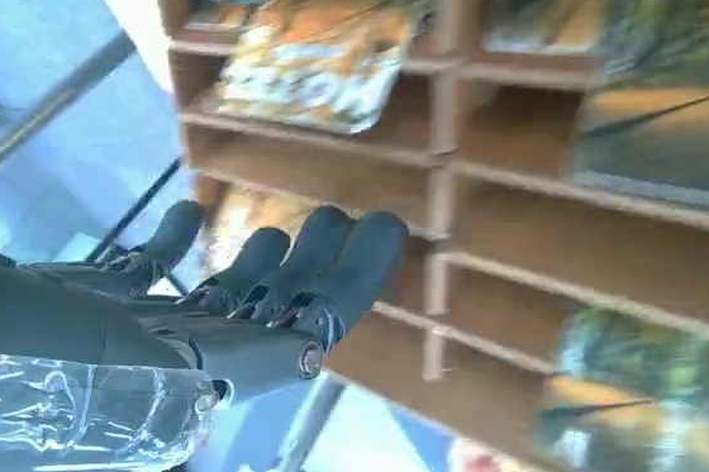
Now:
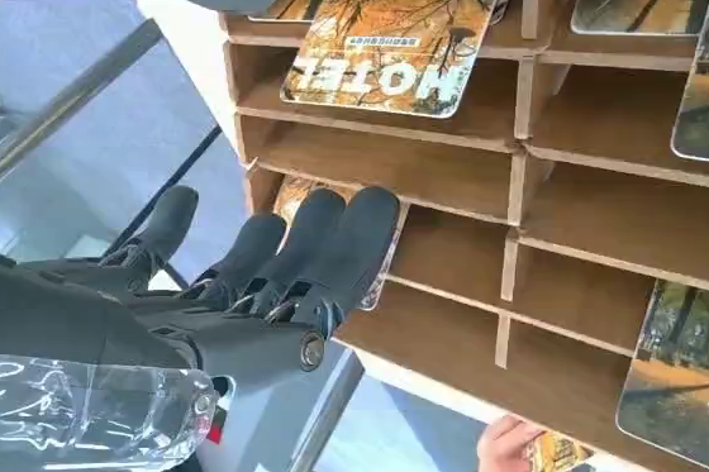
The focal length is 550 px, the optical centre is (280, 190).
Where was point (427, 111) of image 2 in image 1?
[347, 123]
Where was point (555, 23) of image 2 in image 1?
[474, 38]
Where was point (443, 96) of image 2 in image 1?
[364, 108]
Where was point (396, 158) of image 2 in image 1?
[334, 168]
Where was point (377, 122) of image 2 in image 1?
[306, 132]
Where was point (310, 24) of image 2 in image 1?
[245, 32]
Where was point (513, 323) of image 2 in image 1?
[442, 339]
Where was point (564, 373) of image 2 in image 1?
[494, 389]
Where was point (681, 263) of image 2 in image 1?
[598, 282]
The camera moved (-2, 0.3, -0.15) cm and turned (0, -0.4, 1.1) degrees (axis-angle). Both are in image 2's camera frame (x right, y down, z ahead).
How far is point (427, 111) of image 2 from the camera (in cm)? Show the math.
Match in image 1: (347, 123)
Lens distortion: small
With the camera's turn undone = (347, 123) rotated by (0, 0.4, -1.1) degrees = (350, 122)
Parallax in x = 350 − 427 = -77 px
Pixels from centre = 350 − 280 = 70 px
Depth = (focal length × move right − pixels from centre × move ahead) / parallax = (550 × (-2) − 70 × (-0.15)) / (-77) = (-1100 − (-10.5)) / (-77) = -1089.5 / (-77) = 14.1 cm
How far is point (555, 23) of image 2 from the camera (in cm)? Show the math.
Match in image 1: (474, 38)
Lens distortion: small
With the camera's turn undone = (474, 38) rotated by (0, 0.4, -1.1) degrees = (475, 34)
Parallax in x = 475 − 555 = -80 px
Pixels from centre = 475 − 280 = 195 px
Depth = (focal length × move right − pixels from centre × move ahead) / parallax = (550 × (-2) − 195 × (-0.15)) / (-80) = (-1100 − (-29.25)) / (-80) = -1070.75 / (-80) = 13.4 cm
